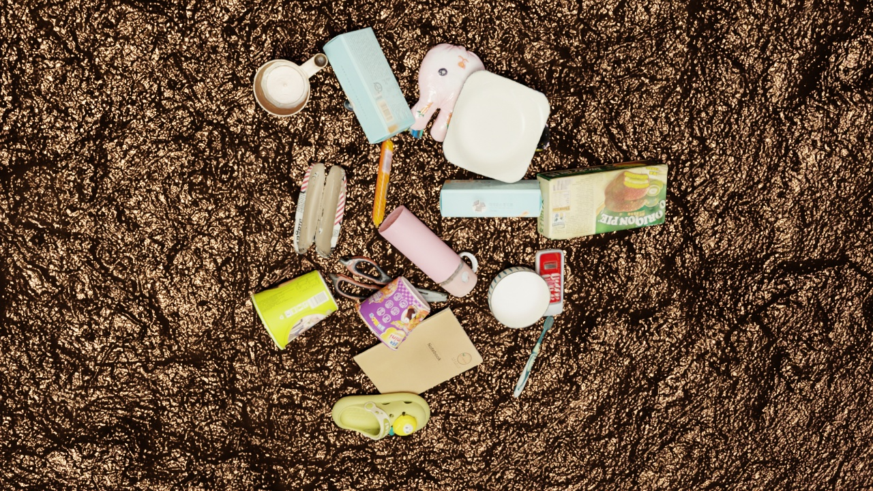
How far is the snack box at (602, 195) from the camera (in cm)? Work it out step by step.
Opposite edges: (541, 206), (666, 191)
Physical span: about 23.1 cm
Span in pixels = sqrt((666 - 541)^2 + (206 - 191)^2) = 126 px
Focal length: about 630 px
Depth = focal length * physical span / span in pixels = 630 * 23.1 / 126 = 115.5 cm
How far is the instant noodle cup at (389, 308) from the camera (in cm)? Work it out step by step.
Opposite edges: (371, 331), (416, 288)
Physical span: about 11.1 cm
Span in pixels = sqrt((416 - 371)^2 + (331 - 288)^2) = 62 px
Depth = focal length * physical span / span in pixels = 630 * 11.1 / 62 = 112.8 cm
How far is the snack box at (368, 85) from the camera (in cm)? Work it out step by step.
Opposite edges: (343, 33), (394, 135)
Physical span: about 18.3 cm
Span in pixels = sqrt((394 - 343)^2 + (135 - 33)^2) = 114 px
Depth = focal length * physical span / span in pixels = 630 * 18.3 / 114 = 101.1 cm
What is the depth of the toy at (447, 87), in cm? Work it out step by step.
Opposite edges: (464, 47), (413, 137)
Physical span: about 17.4 cm
Span in pixels = sqrt((464 - 413)^2 + (137 - 47)^2) = 103 px
Depth = focal length * physical span / span in pixels = 630 * 17.4 / 103 = 106.4 cm
